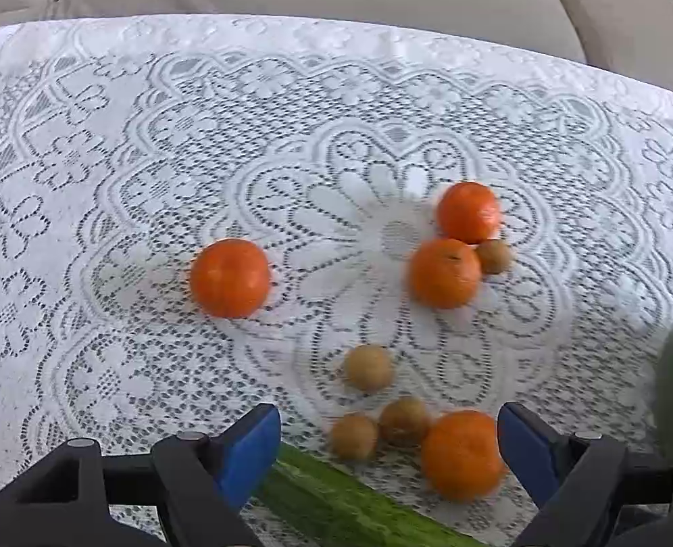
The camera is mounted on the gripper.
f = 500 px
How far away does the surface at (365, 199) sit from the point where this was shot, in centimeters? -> 35.8 cm
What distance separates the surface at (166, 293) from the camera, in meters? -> 0.306 m
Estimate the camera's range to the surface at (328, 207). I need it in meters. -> 0.351 m
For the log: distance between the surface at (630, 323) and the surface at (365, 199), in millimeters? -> 214 mm
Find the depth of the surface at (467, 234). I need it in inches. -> 12.7 in
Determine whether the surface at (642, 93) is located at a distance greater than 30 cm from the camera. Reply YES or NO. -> YES
